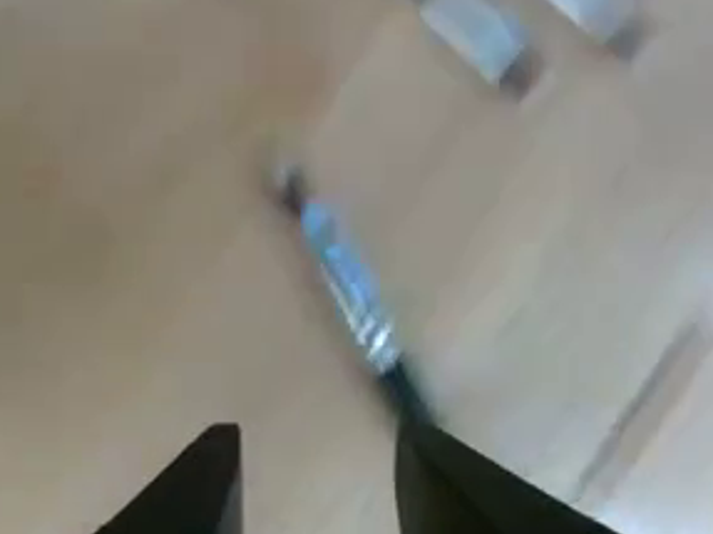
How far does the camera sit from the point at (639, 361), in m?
0.168 metres
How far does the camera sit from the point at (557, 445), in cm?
16.3 centimetres
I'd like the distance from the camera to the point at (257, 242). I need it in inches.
5.1 inches
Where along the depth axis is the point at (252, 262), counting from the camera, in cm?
13.1 centimetres
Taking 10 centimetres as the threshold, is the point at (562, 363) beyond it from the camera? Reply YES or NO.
YES
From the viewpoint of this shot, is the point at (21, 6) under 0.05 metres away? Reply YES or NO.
NO
